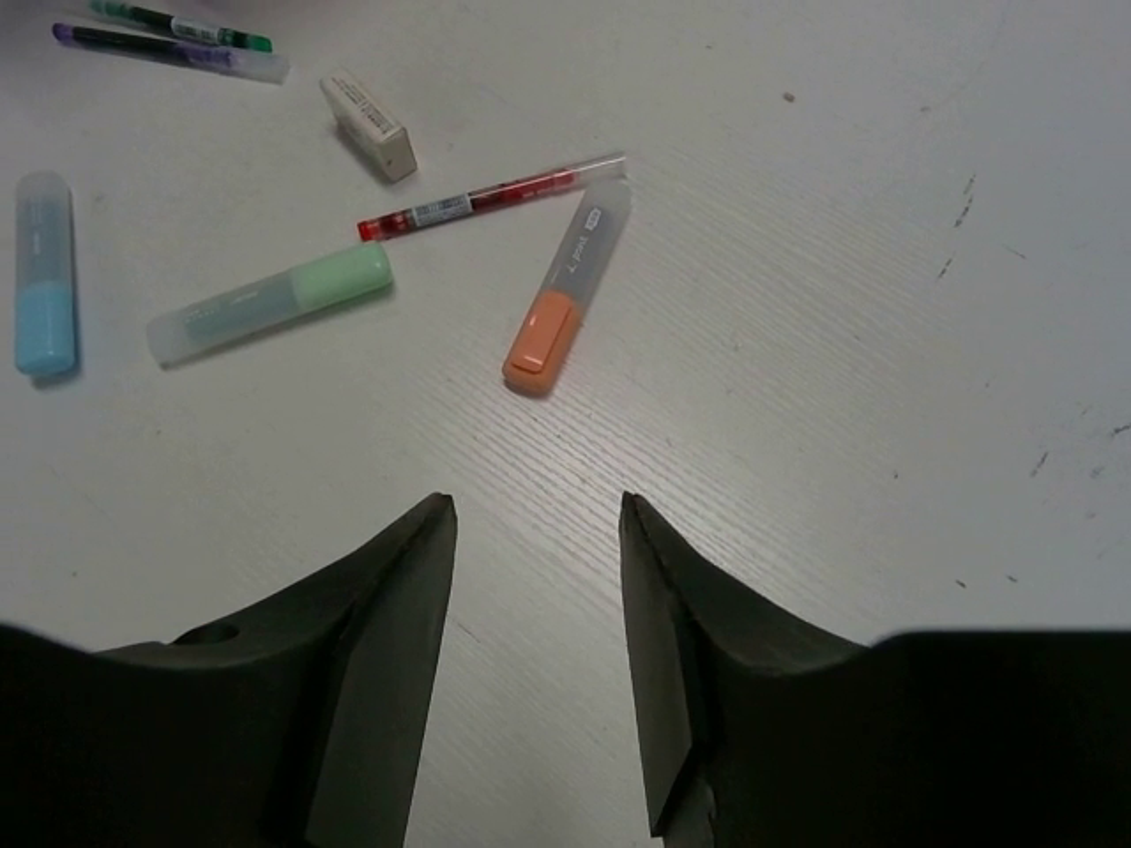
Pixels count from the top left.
A grasp on the green marker at pixel <356, 272> requires a jaw opening of about 2.2 cm.
A grasp on the orange marker at pixel <536, 357> requires a jaw opening of about 2.4 cm.
A ruler laid along the green marker at pixel <356, 272> would read about 12.1 cm.
